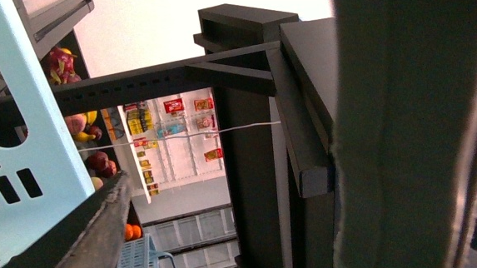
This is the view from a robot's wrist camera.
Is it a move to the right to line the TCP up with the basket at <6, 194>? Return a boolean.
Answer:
false
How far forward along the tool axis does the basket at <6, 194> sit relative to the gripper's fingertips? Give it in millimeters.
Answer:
approximately 93 mm
